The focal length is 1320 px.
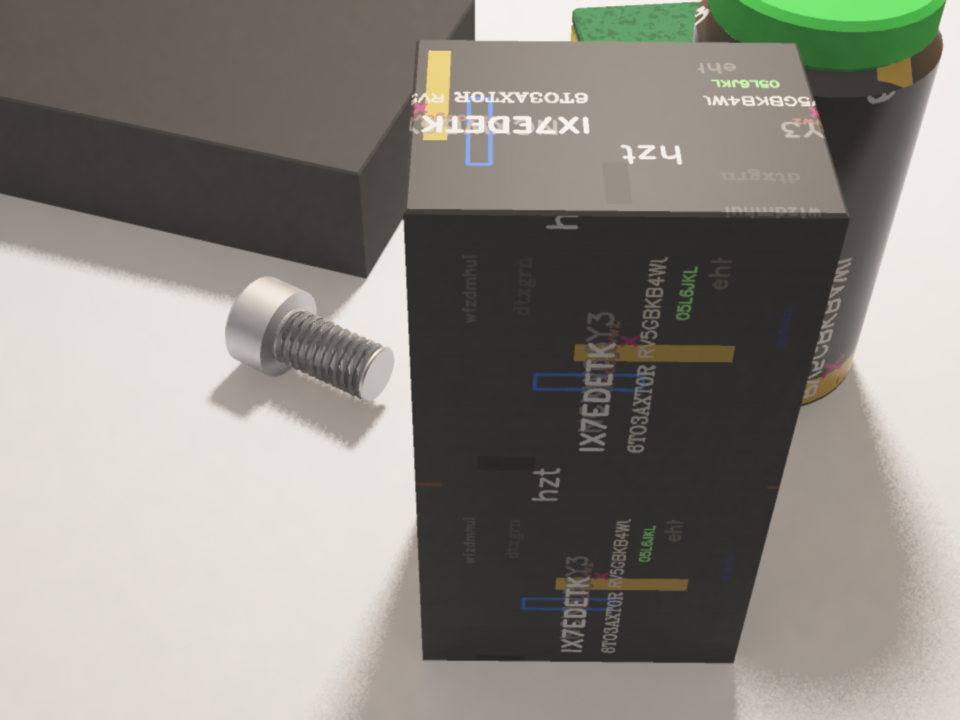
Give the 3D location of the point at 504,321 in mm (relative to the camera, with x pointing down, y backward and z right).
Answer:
(-8, -280, 5)

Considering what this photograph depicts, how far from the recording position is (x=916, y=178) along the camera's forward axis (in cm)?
53.5

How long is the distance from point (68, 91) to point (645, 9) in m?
0.24

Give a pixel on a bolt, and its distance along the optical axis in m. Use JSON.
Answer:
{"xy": [303, 340], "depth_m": 0.434}

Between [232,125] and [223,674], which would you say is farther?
[232,125]

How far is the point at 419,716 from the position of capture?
0.36 meters

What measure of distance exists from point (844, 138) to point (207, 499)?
0.720 ft

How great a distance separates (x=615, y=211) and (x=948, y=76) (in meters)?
0.39

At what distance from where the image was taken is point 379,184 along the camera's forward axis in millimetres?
477

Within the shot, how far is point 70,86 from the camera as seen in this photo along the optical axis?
1.611ft

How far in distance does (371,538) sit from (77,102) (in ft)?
0.67

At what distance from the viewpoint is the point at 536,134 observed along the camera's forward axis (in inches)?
10.93

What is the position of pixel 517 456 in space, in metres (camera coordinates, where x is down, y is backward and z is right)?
(0.023, -0.311, 0.009)

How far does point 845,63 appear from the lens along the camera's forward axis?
1.132 feet

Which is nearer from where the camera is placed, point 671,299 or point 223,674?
point 671,299

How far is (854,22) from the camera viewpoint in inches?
13.32

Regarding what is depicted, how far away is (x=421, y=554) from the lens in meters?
0.34

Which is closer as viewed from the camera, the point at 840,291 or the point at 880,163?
the point at 880,163
